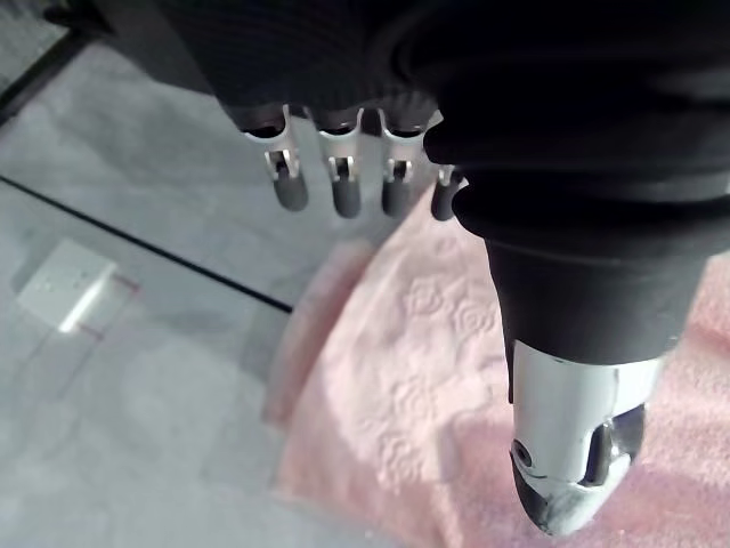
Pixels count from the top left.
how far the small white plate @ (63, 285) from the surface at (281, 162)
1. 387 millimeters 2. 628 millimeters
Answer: 1. 387 millimeters
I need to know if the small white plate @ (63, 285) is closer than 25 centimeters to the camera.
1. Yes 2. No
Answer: 2. No
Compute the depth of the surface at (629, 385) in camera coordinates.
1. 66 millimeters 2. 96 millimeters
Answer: 1. 66 millimeters
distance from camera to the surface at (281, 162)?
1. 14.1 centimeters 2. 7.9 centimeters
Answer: 1. 14.1 centimeters
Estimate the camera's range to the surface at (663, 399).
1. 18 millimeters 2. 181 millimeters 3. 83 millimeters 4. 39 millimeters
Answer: 2. 181 millimeters
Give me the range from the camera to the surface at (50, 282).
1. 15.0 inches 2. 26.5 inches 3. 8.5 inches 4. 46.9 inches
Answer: 1. 15.0 inches
